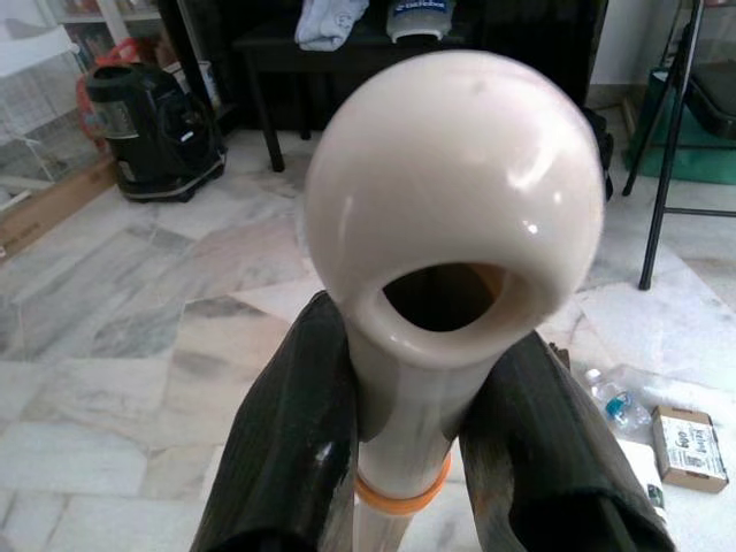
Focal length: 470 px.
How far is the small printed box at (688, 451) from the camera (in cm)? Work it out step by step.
Actual size ≈ 12.6 cm
Edge pixels: (681, 409), (696, 489)
Apparent size = sqrt((696 - 681)^2 + (489 - 409)^2) = 81 px
Depth = focal length * actual size / apparent size = 470 * 12.6 / 81 = 73.1 cm
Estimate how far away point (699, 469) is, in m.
0.722
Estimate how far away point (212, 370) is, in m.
0.991
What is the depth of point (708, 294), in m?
1.033
